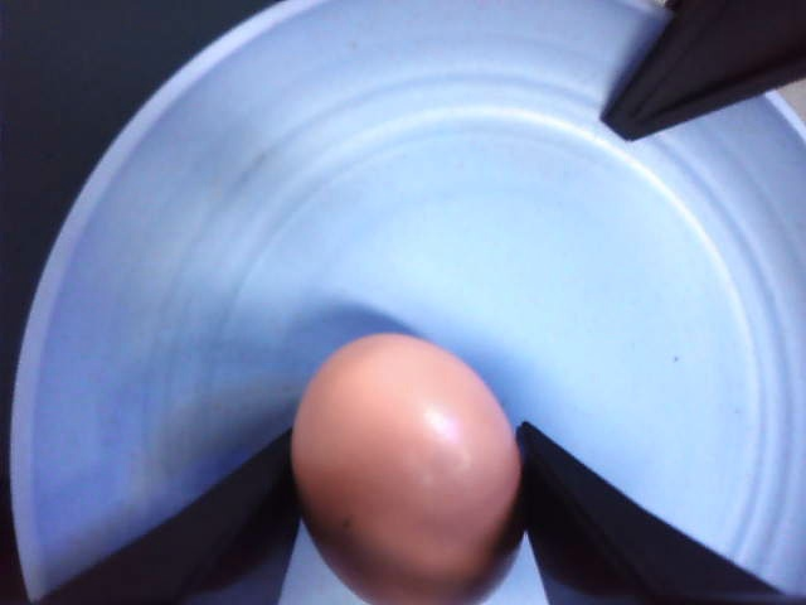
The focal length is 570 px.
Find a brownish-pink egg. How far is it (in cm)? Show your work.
Position in the image: (407, 460)
Opposite edges: (294, 471), (519, 467)
Span in the image = sqrt((519 - 294)^2 + (471 - 467)^2) = 225 px
Real span ≈ 4.2 cm
Depth = focal length * real span / span in the image = 570 * 4.2 / 225 = 10.6 cm
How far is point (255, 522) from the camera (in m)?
0.090
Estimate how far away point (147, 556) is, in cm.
7.5
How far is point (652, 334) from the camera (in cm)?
14.4
